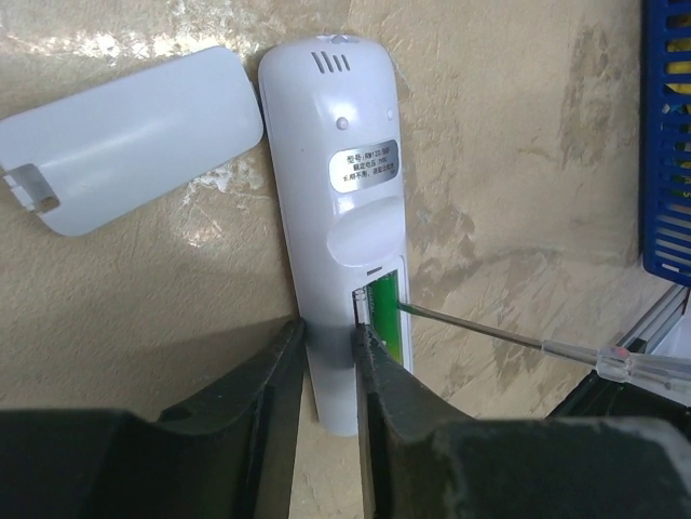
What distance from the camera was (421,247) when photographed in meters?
0.187

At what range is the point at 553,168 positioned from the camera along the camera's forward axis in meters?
0.248

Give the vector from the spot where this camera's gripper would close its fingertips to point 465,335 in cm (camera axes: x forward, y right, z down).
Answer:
(8.5, 7.1, 1.6)

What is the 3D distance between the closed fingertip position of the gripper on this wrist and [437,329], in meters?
0.082

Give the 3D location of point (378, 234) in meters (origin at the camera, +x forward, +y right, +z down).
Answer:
(0.137, 0.008, -0.009)

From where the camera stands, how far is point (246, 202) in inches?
4.98

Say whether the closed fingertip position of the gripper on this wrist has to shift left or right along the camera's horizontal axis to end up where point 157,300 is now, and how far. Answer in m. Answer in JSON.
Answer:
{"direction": "left", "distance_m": 0.046}

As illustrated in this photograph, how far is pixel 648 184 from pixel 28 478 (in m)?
0.427

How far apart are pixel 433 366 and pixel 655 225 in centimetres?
28.9

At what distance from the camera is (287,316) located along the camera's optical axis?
0.148m

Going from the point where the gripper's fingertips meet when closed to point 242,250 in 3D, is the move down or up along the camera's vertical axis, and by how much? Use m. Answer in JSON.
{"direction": "up", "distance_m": 0.028}

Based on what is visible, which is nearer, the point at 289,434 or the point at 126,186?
the point at 126,186

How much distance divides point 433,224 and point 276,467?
124 mm

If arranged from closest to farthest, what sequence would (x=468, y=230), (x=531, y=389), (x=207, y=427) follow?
(x=207, y=427) → (x=468, y=230) → (x=531, y=389)

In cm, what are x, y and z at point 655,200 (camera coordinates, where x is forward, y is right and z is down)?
(35.4, 25.8, -5.3)

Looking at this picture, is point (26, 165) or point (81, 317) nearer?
point (26, 165)

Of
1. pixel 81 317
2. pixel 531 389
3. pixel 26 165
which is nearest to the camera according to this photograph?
pixel 26 165

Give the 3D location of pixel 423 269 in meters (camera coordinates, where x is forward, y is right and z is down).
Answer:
(0.192, 0.032, 0.003)

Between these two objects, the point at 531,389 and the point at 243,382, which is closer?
the point at 243,382

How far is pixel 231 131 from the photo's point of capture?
0.113 meters

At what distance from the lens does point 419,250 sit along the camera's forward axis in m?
0.186

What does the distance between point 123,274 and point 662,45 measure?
342 mm

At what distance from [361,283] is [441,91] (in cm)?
8.8

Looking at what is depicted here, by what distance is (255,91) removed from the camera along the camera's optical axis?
0.119 m

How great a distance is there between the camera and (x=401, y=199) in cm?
14.0

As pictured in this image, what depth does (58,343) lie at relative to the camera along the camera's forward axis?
10.3 centimetres

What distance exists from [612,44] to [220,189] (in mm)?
266
